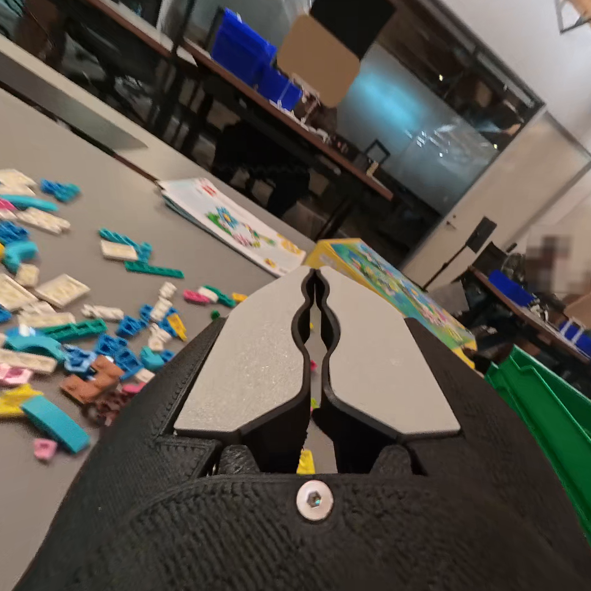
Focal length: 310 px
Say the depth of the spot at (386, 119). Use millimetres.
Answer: The camera is separated from the spot at (386, 119) by 3340 mm.
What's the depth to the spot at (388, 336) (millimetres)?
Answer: The camera is separated from the spot at (388, 336) by 87 mm.
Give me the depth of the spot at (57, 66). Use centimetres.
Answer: The depth of the spot at (57, 66) is 225.3 cm.
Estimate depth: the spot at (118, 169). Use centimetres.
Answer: The z-distance from the camera to the spot at (118, 169) is 38.8 cm.
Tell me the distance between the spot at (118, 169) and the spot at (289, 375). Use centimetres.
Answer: A string stretched from the spot at (118, 169) to the spot at (289, 375) would measure 41.4 cm.
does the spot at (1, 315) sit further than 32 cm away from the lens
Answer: no
